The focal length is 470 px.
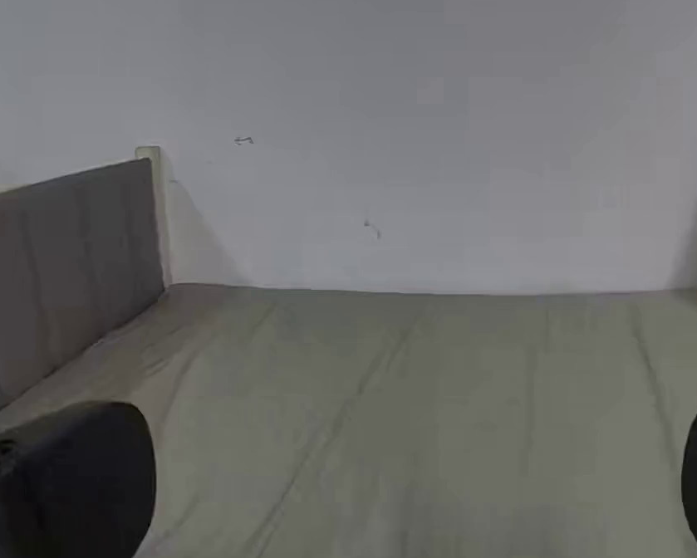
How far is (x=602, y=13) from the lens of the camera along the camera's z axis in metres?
0.866

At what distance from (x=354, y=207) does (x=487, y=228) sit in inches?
13.06

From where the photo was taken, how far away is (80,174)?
0.925 meters

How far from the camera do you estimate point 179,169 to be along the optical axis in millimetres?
1213

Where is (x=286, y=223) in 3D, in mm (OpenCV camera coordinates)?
(-161, -138, 1208)

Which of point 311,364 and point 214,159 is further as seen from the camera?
point 214,159

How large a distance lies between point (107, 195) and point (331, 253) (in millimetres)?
566

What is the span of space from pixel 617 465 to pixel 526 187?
705 mm

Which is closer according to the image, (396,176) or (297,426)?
(297,426)

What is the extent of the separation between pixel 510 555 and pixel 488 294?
0.784 m

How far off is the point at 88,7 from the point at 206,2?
412 millimetres

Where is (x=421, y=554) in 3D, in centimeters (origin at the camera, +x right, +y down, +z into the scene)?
(6.9, 31.2, 47.7)

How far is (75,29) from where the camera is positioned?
112.9cm

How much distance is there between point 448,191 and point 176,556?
93.0cm

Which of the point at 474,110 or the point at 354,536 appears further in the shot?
the point at 474,110

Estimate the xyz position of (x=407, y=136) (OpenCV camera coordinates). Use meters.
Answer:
(0.136, -0.334, 1.069)

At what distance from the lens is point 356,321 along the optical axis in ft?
3.468

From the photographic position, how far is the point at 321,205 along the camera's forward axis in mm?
1172

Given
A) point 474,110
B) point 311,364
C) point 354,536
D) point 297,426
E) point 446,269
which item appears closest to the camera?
point 354,536

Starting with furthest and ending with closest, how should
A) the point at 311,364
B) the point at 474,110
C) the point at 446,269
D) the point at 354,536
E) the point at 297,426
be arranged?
the point at 446,269 > the point at 474,110 > the point at 311,364 > the point at 297,426 > the point at 354,536

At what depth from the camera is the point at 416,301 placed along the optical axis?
1148 mm

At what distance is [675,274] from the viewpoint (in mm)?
1064

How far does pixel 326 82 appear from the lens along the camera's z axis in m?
1.058
